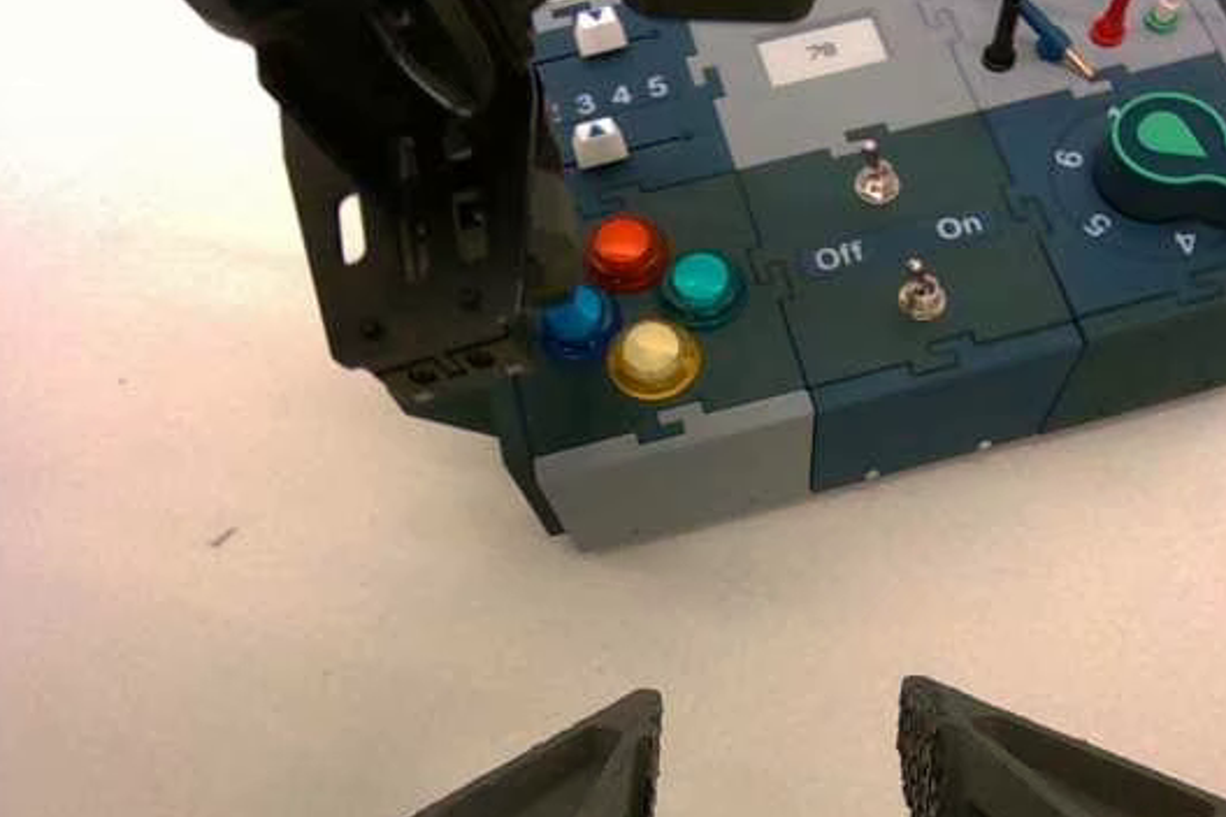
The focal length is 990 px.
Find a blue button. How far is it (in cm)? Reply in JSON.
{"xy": [577, 323], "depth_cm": 34.9}
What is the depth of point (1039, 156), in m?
0.37
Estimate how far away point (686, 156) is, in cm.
38.1
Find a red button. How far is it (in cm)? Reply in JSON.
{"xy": [625, 244], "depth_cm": 35.8}
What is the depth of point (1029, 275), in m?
0.35
